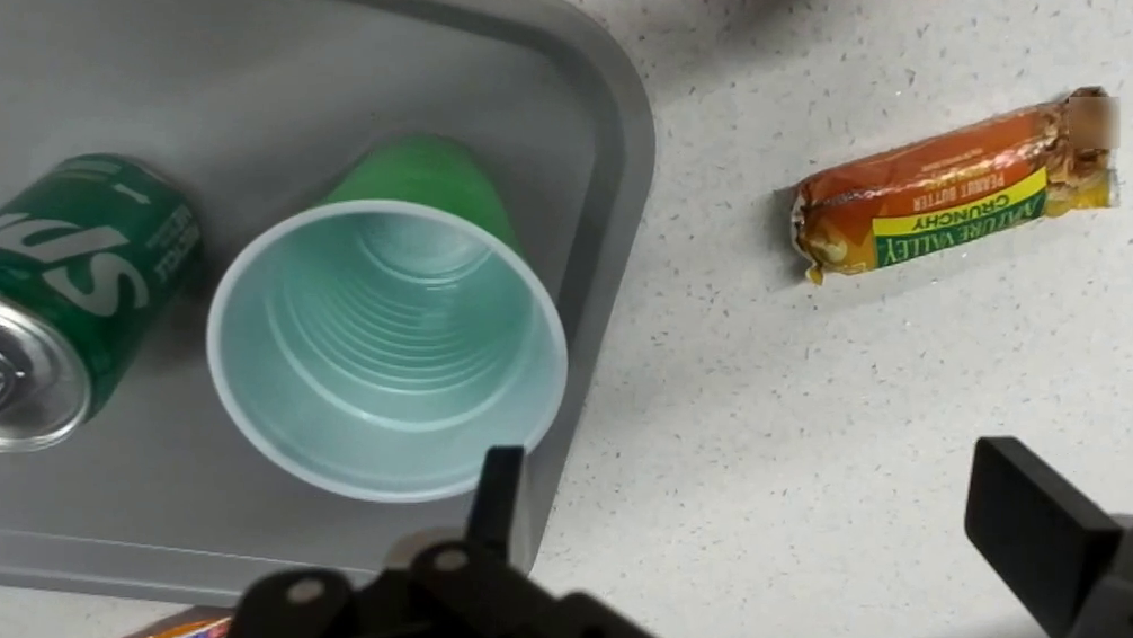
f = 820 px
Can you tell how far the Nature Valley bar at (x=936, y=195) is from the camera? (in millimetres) 310mm.
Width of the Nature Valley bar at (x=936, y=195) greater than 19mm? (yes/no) Yes.
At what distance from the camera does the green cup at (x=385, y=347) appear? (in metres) 0.283m.
